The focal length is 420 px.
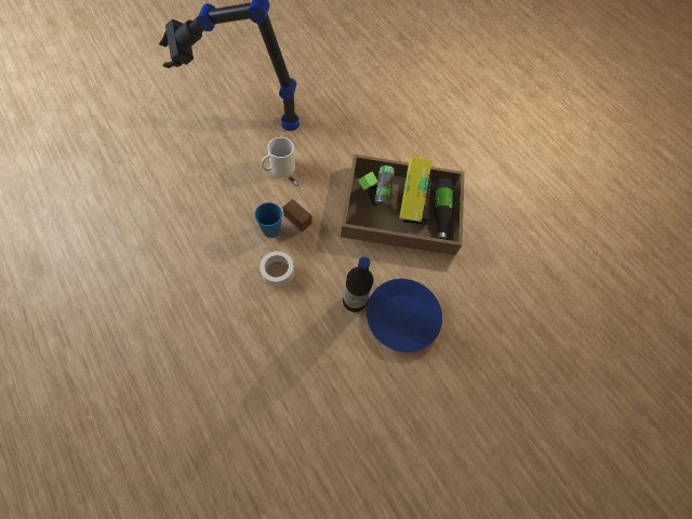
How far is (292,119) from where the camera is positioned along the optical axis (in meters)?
1.59

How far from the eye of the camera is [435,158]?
161.9cm

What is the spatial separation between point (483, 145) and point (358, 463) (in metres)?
1.24

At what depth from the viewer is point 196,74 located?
1.72 m

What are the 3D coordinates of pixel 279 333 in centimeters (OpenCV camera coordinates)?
(-20.4, 22.7, 129.3)

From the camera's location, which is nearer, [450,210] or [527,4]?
[450,210]

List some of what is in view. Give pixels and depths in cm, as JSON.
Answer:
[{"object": "bottle", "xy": [358, 287], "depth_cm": 115.8}, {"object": "block", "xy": [297, 215], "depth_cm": 140.3}, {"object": "can", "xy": [384, 186], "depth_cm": 143.8}]

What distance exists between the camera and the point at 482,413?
48.59 inches

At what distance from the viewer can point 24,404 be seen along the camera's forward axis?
45.76 inches

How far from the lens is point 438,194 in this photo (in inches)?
58.64

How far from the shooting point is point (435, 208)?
4.856 feet

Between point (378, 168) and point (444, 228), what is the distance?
33.2 centimetres

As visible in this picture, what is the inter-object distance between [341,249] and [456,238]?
39.1 centimetres

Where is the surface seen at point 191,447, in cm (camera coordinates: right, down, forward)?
(-41.9, 51.0, 114.6)

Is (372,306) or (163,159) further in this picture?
(163,159)

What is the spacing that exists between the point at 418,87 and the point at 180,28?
942 mm

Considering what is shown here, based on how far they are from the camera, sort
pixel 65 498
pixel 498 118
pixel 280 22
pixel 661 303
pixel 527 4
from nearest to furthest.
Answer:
pixel 65 498 < pixel 661 303 < pixel 498 118 < pixel 280 22 < pixel 527 4

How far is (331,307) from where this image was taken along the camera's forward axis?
4.395 feet
